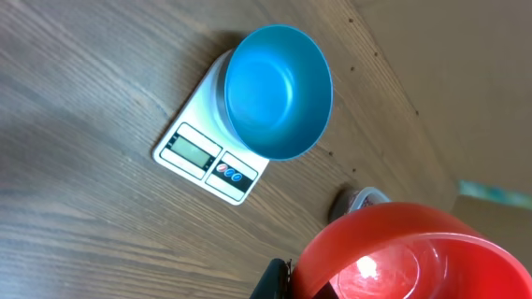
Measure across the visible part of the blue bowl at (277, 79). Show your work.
Actual size ≈ 16.7 cm
Edges: (278, 24), (278, 160)
Size in the image = 160 − 24 = 136 px
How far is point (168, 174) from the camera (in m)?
0.41
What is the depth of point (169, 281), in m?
0.44
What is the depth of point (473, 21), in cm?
48.7
